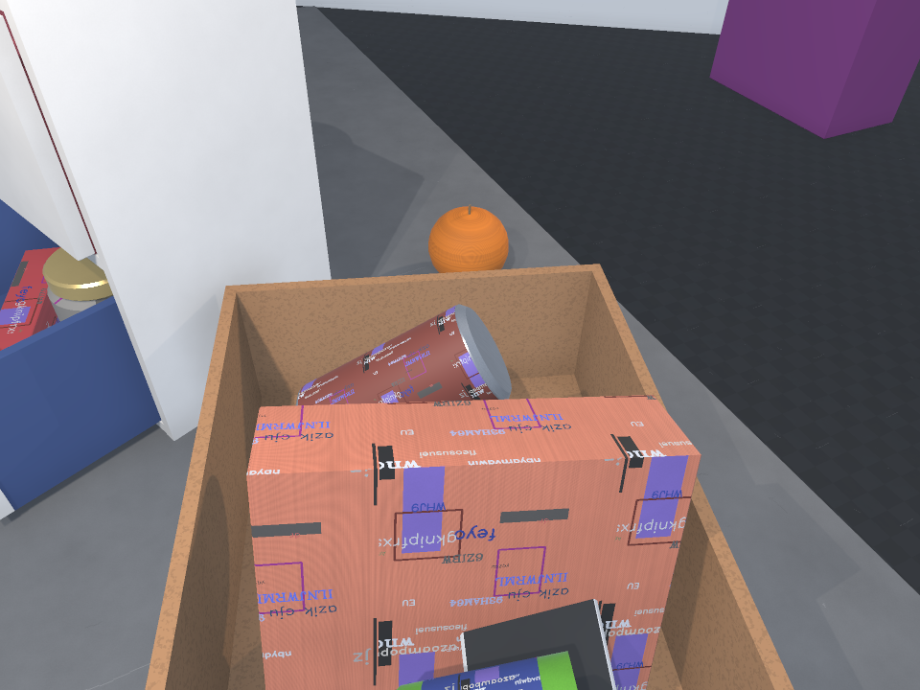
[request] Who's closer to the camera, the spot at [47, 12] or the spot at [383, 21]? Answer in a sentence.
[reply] Of the two, the spot at [47, 12] and the spot at [383, 21], the one nearest the camera is the spot at [47, 12].
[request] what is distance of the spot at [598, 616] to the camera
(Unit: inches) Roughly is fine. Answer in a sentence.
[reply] Along the camera's viewing axis, the spot at [598, 616] is 15 in out.
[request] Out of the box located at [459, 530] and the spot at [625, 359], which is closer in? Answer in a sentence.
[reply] Out of the box located at [459, 530] and the spot at [625, 359], closest to the camera is the box located at [459, 530].
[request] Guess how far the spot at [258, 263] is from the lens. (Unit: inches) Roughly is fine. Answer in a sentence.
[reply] The spot at [258, 263] sits 23 in from the camera.
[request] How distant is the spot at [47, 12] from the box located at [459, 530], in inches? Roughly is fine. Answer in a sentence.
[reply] The vector from the box located at [459, 530] to the spot at [47, 12] has a length of 14 in.
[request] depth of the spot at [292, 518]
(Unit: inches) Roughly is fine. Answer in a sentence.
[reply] The spot at [292, 518] has a depth from the camera of 13 in.
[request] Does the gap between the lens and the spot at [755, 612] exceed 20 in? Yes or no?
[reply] No
